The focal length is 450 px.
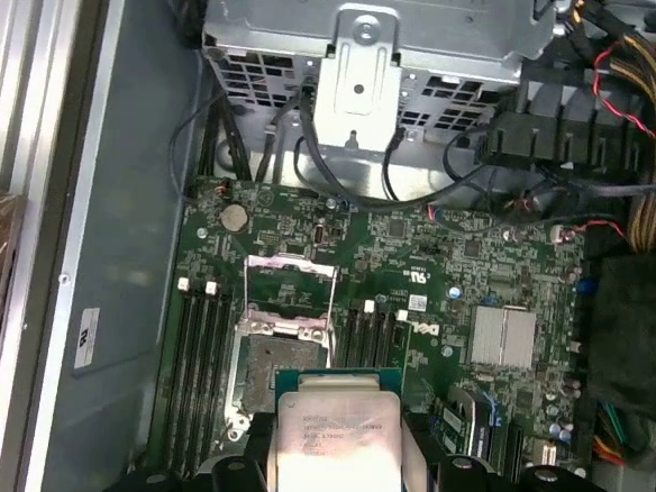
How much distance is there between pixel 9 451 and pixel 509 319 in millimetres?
306

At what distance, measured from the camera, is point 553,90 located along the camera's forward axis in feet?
0.88

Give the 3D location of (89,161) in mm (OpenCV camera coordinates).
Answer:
(-104, -37, 191)

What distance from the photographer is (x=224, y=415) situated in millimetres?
323

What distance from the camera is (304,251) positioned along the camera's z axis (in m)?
0.34

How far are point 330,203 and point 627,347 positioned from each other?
21.6 cm

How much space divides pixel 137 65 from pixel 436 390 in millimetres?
287

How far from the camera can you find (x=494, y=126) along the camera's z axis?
0.897ft

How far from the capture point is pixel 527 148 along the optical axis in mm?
270

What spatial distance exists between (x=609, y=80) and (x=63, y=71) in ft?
1.32

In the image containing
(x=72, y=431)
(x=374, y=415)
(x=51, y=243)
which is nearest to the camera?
(x=374, y=415)

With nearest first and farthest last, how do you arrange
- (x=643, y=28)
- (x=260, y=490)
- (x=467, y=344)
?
(x=260, y=490) < (x=643, y=28) < (x=467, y=344)

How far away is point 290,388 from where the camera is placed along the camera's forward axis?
15.5cm

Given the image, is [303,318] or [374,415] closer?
[374,415]

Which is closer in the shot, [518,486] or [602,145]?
[518,486]

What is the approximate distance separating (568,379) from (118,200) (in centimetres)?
32.6

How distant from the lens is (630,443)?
0.29 metres

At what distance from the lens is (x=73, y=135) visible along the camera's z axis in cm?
19.1

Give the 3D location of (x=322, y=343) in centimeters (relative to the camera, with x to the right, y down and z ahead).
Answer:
(-0.4, 7.2, 32.8)

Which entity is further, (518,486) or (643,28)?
(643,28)

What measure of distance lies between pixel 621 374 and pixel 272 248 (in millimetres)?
246

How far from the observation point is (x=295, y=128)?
36.0 centimetres

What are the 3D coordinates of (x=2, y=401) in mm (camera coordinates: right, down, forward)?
(-265, 127, 348)
